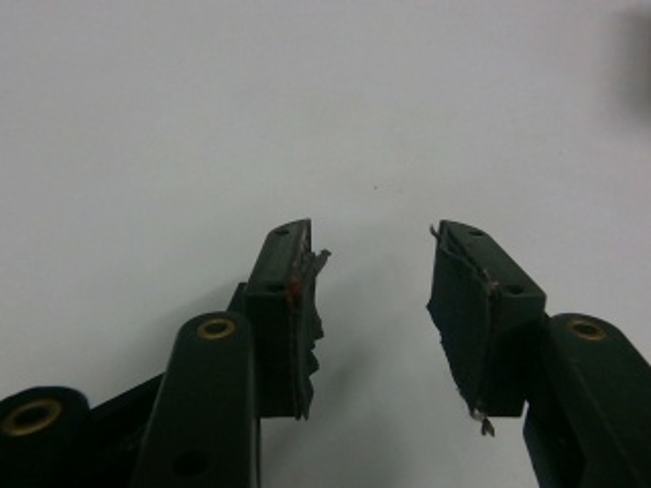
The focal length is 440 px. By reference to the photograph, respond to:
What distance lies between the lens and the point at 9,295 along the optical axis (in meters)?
0.132

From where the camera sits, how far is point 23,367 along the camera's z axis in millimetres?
122

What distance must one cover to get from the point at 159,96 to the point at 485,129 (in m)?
0.140

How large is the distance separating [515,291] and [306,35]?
18.1cm

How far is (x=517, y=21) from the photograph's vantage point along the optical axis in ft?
0.795

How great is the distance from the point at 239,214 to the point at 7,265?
0.073 metres

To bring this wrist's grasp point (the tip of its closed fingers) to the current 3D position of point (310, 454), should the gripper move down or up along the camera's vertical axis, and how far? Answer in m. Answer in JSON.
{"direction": "down", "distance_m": 0.049}

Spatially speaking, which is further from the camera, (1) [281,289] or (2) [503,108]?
(2) [503,108]

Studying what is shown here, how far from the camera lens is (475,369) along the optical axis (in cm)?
8.2

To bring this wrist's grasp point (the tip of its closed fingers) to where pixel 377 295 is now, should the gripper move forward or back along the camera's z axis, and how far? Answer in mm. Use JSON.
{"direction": "forward", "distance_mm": 32}

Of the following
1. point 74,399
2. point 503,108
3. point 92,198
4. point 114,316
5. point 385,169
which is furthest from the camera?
point 503,108

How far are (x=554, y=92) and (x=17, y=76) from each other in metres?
0.241

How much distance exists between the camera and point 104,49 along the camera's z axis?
194mm

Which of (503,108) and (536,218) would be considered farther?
(503,108)

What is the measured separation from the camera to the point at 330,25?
220 mm

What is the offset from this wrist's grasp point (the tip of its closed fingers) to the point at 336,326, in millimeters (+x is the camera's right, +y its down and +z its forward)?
(-9, 19, 25)

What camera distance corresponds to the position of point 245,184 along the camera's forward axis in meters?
0.163

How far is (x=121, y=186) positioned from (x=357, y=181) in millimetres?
86

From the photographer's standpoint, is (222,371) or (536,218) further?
(536,218)

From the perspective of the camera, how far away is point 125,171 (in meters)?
0.161

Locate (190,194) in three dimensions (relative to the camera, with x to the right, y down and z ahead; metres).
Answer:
(-0.048, -0.018, 0.158)

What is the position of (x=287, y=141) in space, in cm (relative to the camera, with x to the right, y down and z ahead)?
(-1.5, -4.1, 17.7)

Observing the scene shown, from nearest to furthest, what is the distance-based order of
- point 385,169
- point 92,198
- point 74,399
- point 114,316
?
1. point 74,399
2. point 114,316
3. point 92,198
4. point 385,169

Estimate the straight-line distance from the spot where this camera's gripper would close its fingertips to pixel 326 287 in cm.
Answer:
3.5

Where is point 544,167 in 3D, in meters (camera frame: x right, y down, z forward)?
(0.093, -0.032, 0.185)

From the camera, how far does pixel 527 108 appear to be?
0.204 meters
